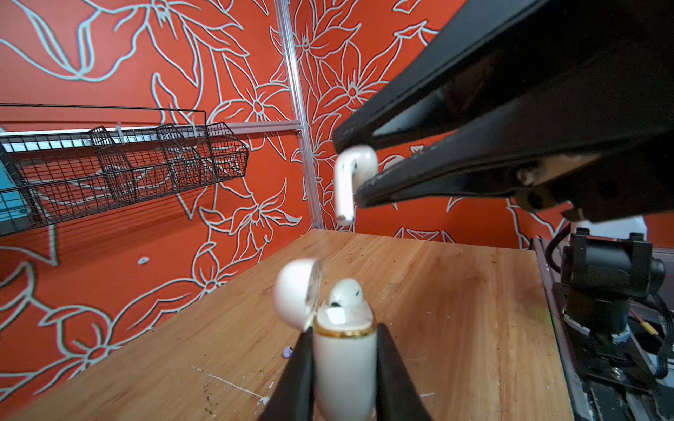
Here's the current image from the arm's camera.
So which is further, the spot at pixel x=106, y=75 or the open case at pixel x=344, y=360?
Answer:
spot at pixel x=106, y=75
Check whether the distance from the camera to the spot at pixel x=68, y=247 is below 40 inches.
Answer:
Yes
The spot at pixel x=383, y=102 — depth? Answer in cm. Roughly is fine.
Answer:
7
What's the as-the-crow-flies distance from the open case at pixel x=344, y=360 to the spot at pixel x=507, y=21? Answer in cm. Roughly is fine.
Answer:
10
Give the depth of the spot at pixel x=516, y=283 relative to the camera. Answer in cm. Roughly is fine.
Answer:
48
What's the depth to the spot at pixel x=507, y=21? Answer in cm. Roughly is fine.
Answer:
6
